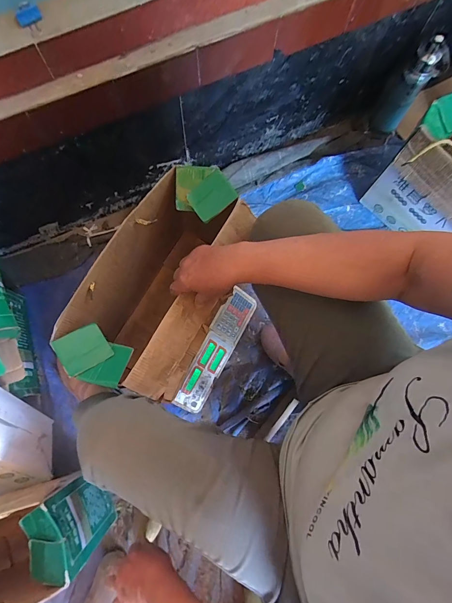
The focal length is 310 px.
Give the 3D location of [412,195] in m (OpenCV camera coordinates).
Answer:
(0.412, -0.232, 0.750)

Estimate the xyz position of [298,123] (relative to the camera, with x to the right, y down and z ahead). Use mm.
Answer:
(190, -470, 889)

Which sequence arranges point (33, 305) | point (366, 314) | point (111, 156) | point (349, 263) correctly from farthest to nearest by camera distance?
point (33, 305) > point (111, 156) > point (366, 314) > point (349, 263)

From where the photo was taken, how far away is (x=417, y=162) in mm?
684

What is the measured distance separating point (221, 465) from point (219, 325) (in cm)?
42.1

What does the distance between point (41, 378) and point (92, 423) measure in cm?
53.1

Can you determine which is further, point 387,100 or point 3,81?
point 387,100

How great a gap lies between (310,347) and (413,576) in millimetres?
301

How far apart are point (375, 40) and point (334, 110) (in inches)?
6.50

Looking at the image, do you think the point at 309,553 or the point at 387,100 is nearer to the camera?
the point at 309,553

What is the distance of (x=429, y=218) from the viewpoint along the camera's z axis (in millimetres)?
749

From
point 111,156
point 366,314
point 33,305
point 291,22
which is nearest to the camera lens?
point 366,314

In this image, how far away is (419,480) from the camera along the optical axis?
227 millimetres

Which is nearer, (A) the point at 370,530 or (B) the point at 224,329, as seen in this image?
(A) the point at 370,530

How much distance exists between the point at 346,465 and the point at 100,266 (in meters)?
0.44

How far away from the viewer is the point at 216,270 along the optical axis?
0.42 meters

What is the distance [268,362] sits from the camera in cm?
79.5

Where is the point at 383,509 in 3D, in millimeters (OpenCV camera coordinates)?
(115, 155, 230)

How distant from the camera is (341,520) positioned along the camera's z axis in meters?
0.25

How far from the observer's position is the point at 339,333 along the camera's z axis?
0.46 meters

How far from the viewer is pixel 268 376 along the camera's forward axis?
78.5cm

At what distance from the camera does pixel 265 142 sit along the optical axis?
90.0 cm

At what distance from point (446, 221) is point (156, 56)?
0.65m
